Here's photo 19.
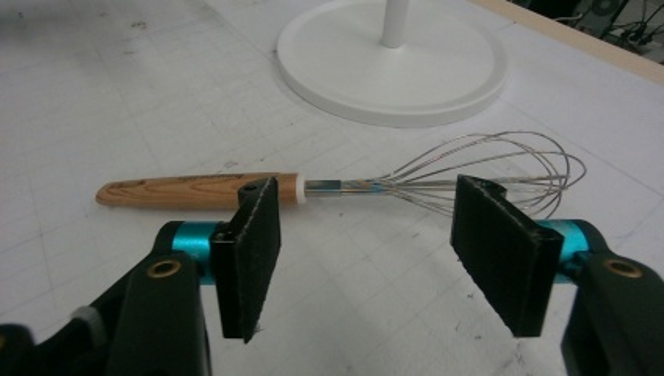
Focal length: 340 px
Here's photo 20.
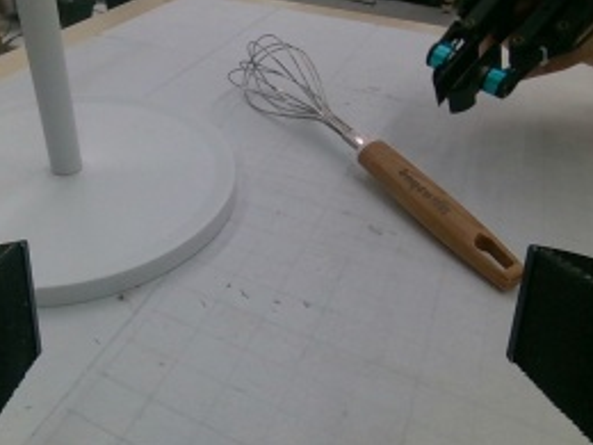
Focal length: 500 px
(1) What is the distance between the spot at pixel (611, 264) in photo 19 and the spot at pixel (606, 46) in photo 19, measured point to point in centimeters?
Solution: Straight-line distance, the spot at pixel (611, 264) in photo 19 to the spot at pixel (606, 46) in photo 19: 39.1 centimetres.
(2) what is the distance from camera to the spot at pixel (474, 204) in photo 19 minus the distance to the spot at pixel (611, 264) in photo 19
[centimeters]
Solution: The spot at pixel (474, 204) in photo 19 is farther from the camera than the spot at pixel (611, 264) in photo 19 by 2.6 centimetres.
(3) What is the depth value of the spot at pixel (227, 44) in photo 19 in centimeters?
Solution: The distance between the lens and the spot at pixel (227, 44) in photo 19 is 32.7 centimetres.
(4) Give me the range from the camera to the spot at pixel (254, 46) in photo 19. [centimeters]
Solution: Relative to the camera, the spot at pixel (254, 46) in photo 19 sits at a depth of 32.5 centimetres.
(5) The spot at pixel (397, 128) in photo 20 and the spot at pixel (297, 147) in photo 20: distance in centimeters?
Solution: The spot at pixel (397, 128) in photo 20 and the spot at pixel (297, 147) in photo 20 are 8.8 centimetres apart.
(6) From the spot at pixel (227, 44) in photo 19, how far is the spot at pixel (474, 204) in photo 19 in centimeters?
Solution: The direct distance between the spot at pixel (227, 44) in photo 19 and the spot at pixel (474, 204) in photo 19 works out to 30.8 centimetres.
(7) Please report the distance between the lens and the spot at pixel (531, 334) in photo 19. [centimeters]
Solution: The z-distance from the camera to the spot at pixel (531, 334) in photo 19 is 7.4 centimetres.
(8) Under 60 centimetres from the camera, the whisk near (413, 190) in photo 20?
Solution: yes
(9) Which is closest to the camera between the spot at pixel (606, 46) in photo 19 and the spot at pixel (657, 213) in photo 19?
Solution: For the spot at pixel (606, 46) in photo 19 versus the spot at pixel (657, 213) in photo 19, closer to the camera is the spot at pixel (657, 213) in photo 19.
